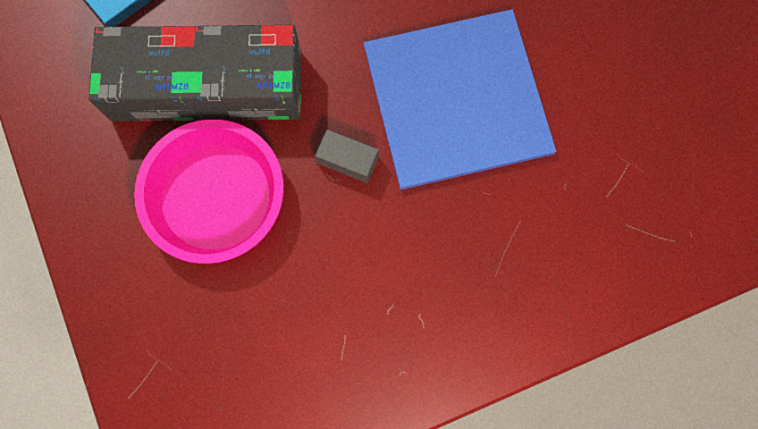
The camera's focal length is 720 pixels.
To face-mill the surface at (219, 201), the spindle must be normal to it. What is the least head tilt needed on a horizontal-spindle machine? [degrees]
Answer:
Roughly 90 degrees
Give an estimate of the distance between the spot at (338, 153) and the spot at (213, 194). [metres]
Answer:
Roughly 0.074 m
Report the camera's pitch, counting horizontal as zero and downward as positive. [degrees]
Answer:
Roughly 77 degrees
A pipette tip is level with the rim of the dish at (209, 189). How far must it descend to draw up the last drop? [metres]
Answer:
Roughly 0.015 m
